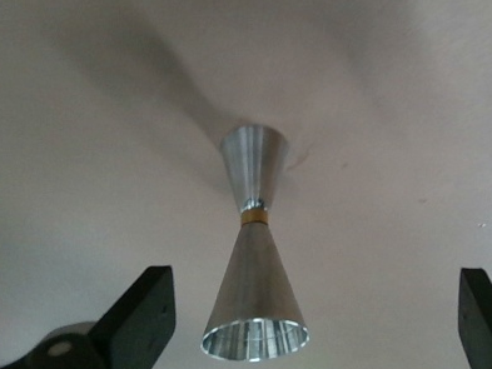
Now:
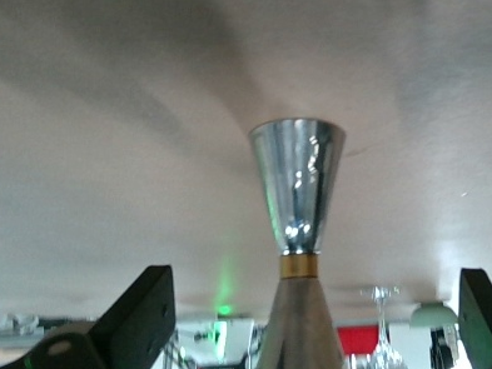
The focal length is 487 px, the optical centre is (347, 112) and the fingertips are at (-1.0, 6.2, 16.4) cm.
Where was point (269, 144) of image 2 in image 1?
[232, 142]
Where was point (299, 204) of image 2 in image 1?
[253, 175]
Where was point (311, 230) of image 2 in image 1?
[261, 190]
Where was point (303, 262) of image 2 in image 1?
[256, 210]
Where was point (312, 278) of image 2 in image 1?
[262, 223]
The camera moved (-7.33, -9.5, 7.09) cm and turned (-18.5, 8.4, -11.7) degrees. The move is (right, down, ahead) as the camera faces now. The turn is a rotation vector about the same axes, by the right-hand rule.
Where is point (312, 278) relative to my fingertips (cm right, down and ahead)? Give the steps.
In image 1: (262, 223)
Lens distortion: small
With the camera's turn undone = (262, 223) rotated by (18.5, -8.4, 11.7) degrees = (182, 38)
Parallax in y = 38 - 278 = -240 px
Pixels from centre = 38 - 112 = -74 px
Depth = (focal length · move down - pixels from centre · move ahead) / parallax = (487 · (-9.5) - (-74) · 7.09) / (-240) = (-4626.5 - (-524.66)) / (-240) = -4101.84 / (-240) = 17.1 cm
Right of the camera = (x - centre x) · depth / focal length = (312 - 347) · 17.1 / 487 = -1.2 cm
Down from the camera = (y - centre y) · depth / focal length = (278 - 112) · 17.1 / 487 = 5.8 cm
Offset = (right, down, depth) - fingertips = (-1.2, 5.8, 17.1) - (-1.0, 6.2, 16.4) = (-0.2, -0.4, 0.7) cm
If I closed now, would that point be between the fingertips? maybe
